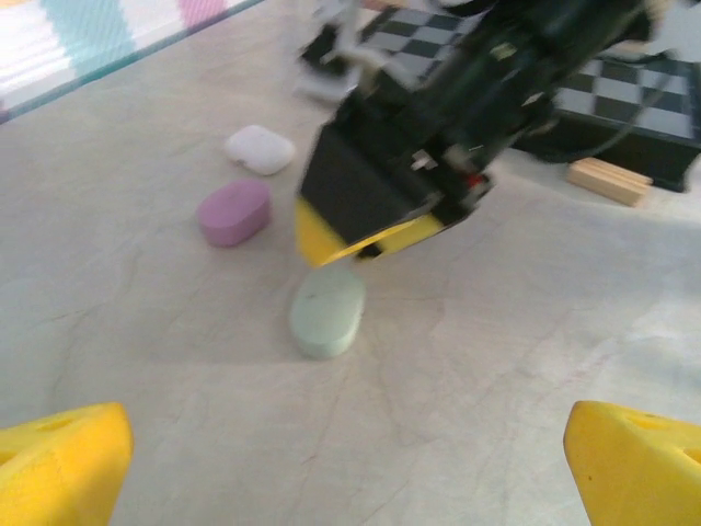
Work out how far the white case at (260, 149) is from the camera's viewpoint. 377 millimetres.
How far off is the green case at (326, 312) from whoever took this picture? 265 millimetres.
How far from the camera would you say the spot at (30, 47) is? 456 millimetres.
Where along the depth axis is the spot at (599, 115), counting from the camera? 380 millimetres.
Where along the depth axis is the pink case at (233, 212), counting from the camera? 316 millimetres.
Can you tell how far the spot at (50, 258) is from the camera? 317 millimetres.
